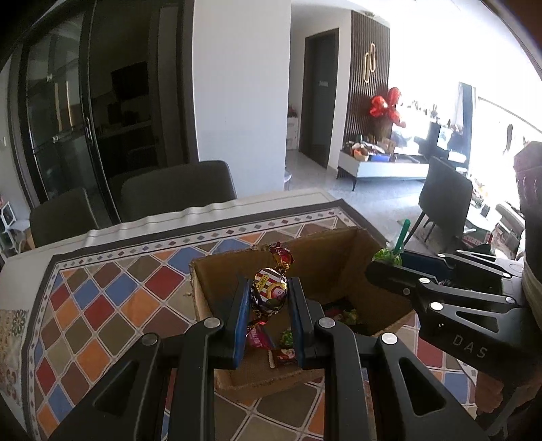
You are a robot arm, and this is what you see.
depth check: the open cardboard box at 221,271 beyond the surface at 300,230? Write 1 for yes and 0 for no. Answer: 0
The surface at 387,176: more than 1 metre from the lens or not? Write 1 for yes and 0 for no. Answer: 1
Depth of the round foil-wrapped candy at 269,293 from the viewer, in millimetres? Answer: 110 millimetres
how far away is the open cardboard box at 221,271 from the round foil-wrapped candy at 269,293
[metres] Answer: 0.141 metres
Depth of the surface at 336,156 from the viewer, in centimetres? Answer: 249.6 centimetres
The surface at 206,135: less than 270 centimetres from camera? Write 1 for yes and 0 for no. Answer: 1
